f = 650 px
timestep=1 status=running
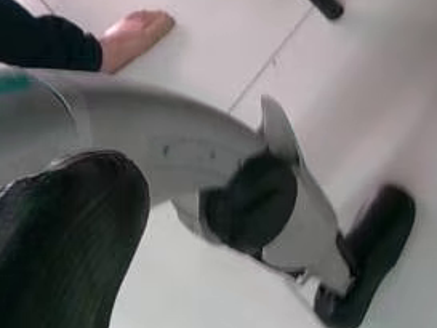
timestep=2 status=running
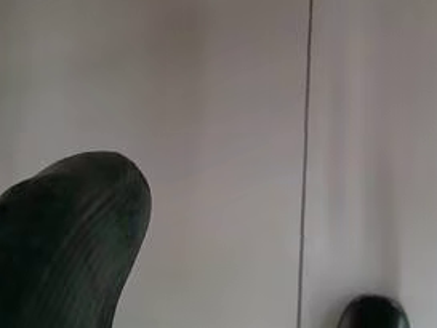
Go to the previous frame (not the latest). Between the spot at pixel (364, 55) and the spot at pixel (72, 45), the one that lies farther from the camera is the spot at pixel (72, 45).
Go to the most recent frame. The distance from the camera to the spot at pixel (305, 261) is 639 mm.
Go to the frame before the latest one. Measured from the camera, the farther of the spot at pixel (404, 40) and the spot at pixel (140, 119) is the spot at pixel (404, 40).
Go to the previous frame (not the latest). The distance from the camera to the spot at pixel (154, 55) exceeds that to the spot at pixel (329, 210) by 386 mm.
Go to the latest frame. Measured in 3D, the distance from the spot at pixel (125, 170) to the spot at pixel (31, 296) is 37 mm.
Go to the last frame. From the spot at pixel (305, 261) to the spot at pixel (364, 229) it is 66 mm.
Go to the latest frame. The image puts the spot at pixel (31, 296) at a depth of 69 mm.
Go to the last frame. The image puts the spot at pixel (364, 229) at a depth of 628 mm.
